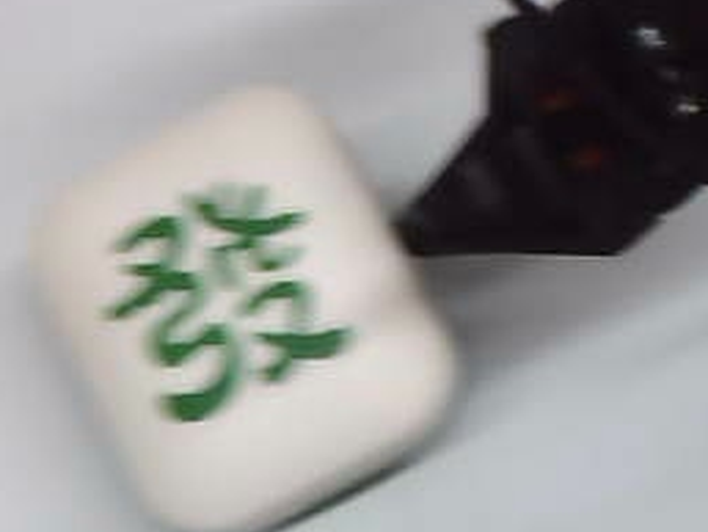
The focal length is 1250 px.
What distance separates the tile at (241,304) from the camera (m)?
Roughly 0.308 m.
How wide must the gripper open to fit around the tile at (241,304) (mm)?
Roughly 86 mm.
